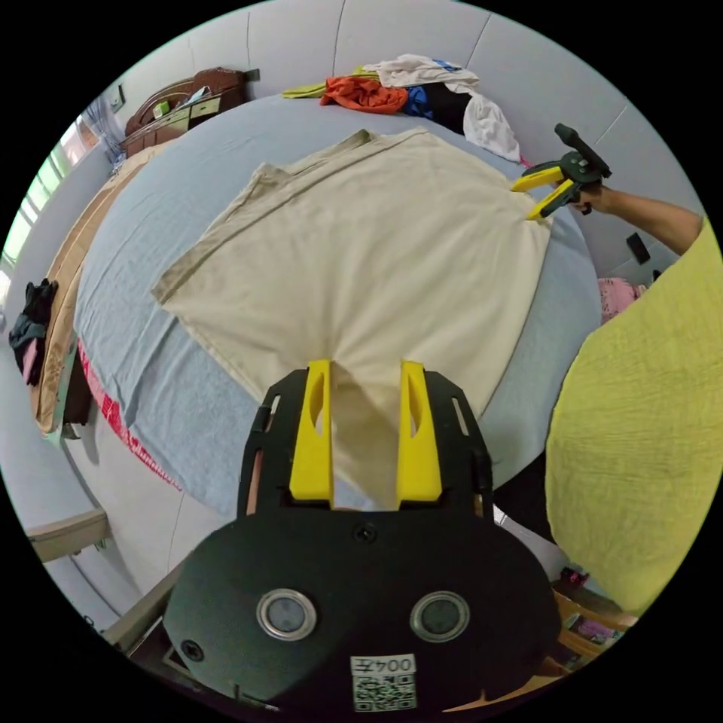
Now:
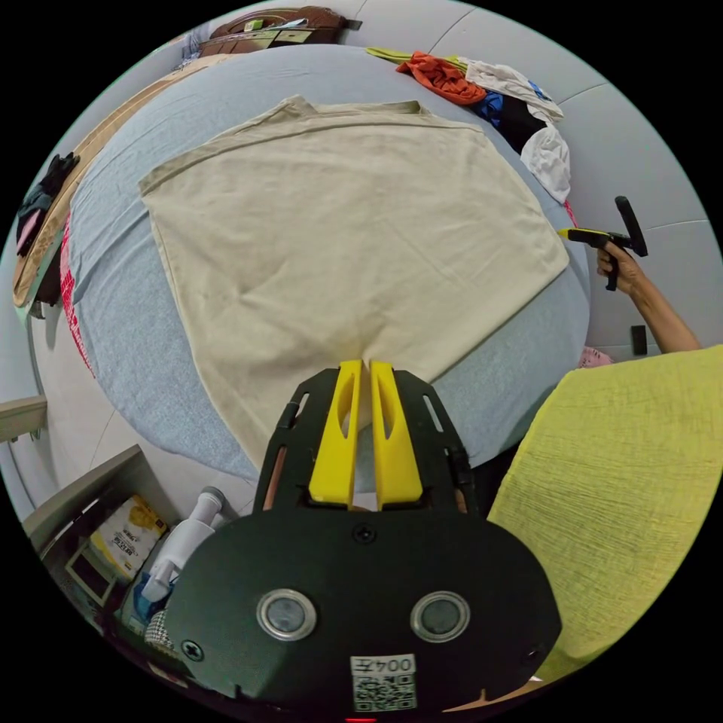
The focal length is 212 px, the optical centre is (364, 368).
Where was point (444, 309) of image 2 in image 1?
[484, 314]
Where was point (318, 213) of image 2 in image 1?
[348, 273]
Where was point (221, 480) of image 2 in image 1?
hidden
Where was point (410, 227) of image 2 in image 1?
[426, 254]
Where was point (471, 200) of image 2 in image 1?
[457, 204]
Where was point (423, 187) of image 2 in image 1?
[418, 212]
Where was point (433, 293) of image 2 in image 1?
[470, 305]
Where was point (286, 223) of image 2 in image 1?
[326, 292]
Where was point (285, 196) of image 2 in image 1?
[311, 267]
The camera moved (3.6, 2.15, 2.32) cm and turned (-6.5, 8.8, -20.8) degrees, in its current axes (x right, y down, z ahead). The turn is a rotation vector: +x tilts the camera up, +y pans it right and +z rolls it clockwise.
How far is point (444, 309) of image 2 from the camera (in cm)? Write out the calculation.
Match in image 1: (484, 314)
Lens distortion: too large to triangulate
Estimated depth ≈ 20.1 cm
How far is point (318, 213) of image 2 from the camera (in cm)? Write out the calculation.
Match in image 1: (348, 273)
Lens distortion: too large to triangulate
Estimated depth ≈ 16.0 cm
